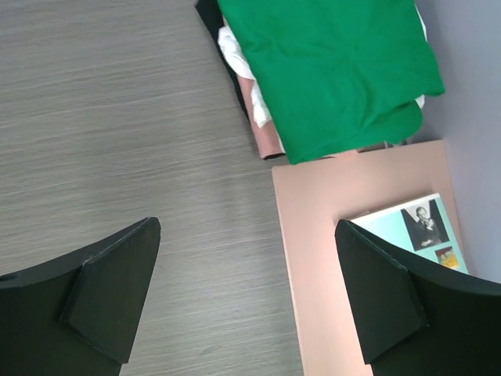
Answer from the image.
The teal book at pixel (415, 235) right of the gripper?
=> yes
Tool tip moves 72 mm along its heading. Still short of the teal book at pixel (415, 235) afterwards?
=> yes
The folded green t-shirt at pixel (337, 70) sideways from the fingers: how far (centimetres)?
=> right by 9.6 cm
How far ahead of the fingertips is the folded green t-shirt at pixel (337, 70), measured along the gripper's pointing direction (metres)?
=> 0.234 m
